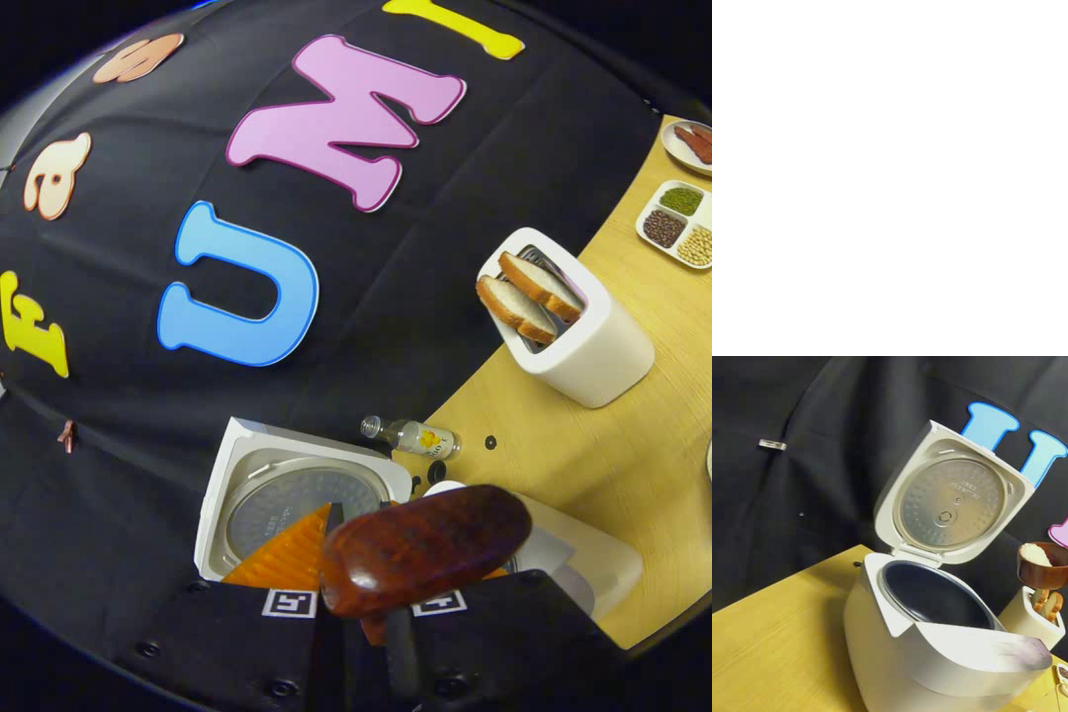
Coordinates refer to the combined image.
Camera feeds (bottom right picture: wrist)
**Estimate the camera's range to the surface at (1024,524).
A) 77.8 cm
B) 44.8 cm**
A)

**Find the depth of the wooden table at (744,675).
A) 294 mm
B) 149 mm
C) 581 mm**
A)

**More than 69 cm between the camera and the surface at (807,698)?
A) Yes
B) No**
B)

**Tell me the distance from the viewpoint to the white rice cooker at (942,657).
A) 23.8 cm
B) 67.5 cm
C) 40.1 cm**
A)

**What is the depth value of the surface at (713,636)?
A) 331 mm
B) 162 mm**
A)

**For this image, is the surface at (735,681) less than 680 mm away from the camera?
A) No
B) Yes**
B)

